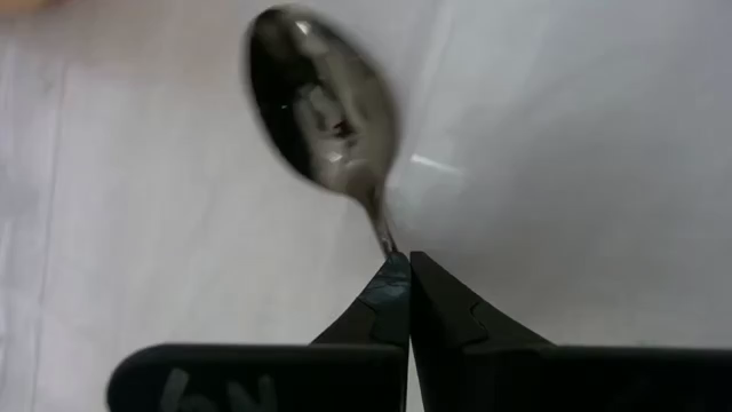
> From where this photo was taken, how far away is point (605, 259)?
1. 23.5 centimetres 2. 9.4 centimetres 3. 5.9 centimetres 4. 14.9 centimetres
2
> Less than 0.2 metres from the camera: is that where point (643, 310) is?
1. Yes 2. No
1
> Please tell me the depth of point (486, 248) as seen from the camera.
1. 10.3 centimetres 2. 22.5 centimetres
1
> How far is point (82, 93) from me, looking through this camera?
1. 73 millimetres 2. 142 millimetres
2
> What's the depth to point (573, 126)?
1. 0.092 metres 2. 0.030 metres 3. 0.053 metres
1
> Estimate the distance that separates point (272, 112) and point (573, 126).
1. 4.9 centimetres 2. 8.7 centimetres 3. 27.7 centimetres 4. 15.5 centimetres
2
